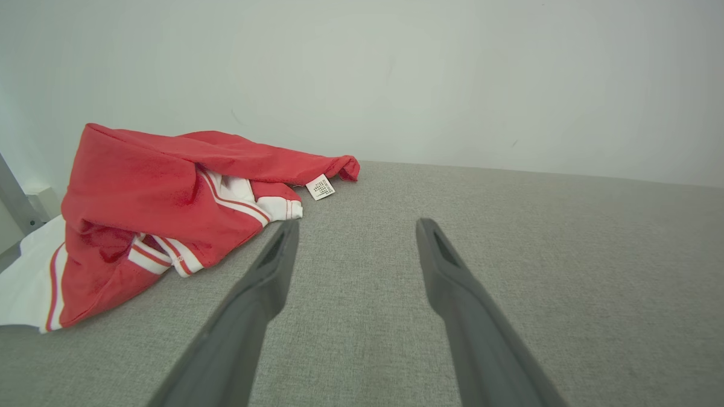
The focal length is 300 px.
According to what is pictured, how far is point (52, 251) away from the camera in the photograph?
214 millimetres

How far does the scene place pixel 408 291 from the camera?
0.743 ft

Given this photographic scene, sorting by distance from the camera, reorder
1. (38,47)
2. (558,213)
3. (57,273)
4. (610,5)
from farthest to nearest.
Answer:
(38,47)
(610,5)
(558,213)
(57,273)

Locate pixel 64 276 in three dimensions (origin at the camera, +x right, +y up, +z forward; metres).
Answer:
(-0.221, -0.054, 0.194)

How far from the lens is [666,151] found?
589 millimetres

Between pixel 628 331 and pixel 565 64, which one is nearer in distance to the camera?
pixel 628 331

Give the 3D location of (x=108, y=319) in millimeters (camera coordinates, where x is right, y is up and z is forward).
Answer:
(-190, -86, 198)

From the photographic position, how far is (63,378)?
161 mm

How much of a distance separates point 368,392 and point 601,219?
1.070ft

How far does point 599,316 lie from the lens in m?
0.21

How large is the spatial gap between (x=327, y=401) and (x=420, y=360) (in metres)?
0.06

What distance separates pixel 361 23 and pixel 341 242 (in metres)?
0.44

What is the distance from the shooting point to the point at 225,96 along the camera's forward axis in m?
0.59

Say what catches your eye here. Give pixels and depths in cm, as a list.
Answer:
- garment (160,207): 23.0 cm

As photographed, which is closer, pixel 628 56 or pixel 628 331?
pixel 628 331

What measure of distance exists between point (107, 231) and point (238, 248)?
0.10m

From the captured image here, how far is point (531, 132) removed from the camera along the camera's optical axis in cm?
59.6

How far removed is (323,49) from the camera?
549mm
